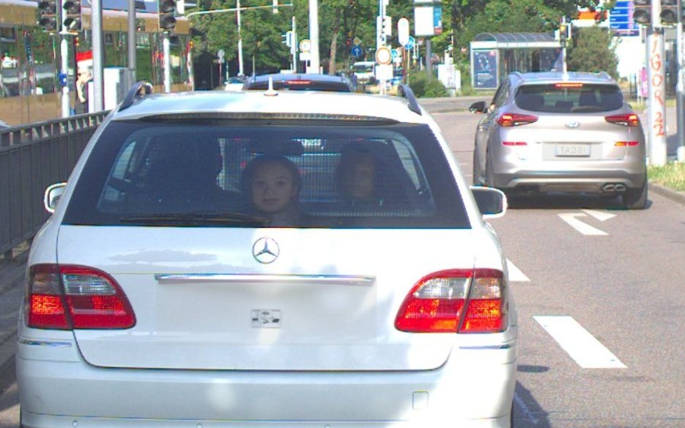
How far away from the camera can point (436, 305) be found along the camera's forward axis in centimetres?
821

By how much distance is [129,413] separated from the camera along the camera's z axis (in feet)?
26.6

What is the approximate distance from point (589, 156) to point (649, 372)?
1589 centimetres

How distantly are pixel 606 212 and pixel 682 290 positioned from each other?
33.9ft

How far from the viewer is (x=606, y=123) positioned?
29269mm

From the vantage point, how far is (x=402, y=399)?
26.6ft

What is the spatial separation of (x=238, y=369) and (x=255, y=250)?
383mm

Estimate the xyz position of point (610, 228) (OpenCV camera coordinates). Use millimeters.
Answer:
(2771, 145, 26262)

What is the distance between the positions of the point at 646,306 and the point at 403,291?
30.7 ft

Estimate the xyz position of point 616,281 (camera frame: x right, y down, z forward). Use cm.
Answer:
(212, 51, 1963)

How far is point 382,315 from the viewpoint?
323 inches

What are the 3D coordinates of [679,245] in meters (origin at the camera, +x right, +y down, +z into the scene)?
(3.16, 0.29, 23.84)

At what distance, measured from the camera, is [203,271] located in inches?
321

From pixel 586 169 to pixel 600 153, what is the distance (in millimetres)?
246

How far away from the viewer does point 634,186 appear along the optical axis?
29781 mm

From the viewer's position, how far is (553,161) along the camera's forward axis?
29.3 meters

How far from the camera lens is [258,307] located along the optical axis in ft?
27.0
